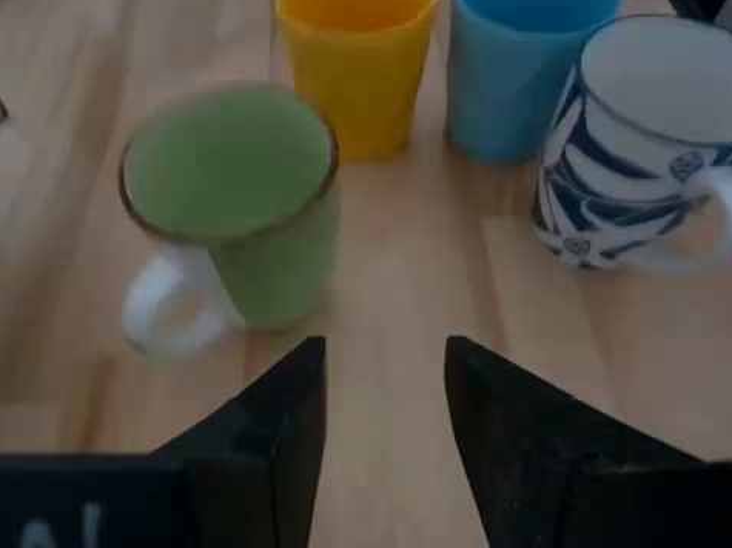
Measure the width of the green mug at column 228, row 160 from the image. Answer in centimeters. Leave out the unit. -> 7.9
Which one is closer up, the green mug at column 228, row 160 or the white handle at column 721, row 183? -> white handle
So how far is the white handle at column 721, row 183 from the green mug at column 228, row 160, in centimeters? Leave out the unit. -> 20.5
